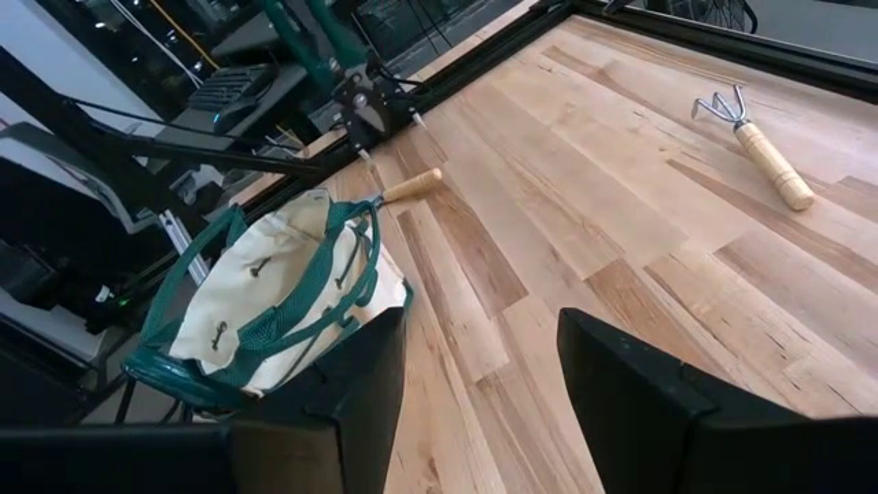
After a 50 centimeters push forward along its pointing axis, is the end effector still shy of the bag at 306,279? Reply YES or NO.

NO

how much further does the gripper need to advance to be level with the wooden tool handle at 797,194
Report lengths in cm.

about 22.4 centimeters

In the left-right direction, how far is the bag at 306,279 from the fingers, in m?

left: 0.113 meters

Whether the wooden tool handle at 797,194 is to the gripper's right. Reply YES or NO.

YES

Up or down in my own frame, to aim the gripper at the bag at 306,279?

down

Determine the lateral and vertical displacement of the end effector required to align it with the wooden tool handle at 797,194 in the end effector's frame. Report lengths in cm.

right: 25.0 centimeters, down: 2.2 centimeters

